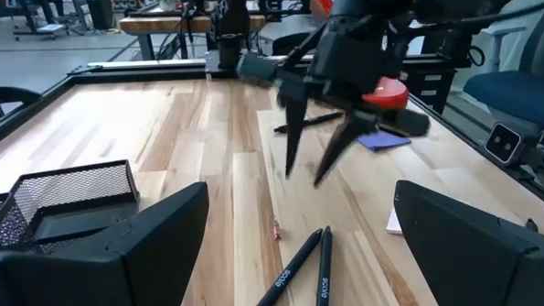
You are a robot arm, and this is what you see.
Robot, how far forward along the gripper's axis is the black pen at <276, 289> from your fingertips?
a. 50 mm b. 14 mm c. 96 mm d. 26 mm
c
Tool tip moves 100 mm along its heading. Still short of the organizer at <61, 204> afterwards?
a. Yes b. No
a
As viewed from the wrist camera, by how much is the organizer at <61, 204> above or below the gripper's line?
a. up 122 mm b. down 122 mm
b
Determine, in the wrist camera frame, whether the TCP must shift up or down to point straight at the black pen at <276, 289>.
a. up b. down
b
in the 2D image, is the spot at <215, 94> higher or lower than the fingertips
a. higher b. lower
a
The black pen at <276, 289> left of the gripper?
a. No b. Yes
b
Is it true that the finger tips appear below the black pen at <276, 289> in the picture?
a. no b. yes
a
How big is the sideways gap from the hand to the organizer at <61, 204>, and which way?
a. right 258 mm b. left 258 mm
b
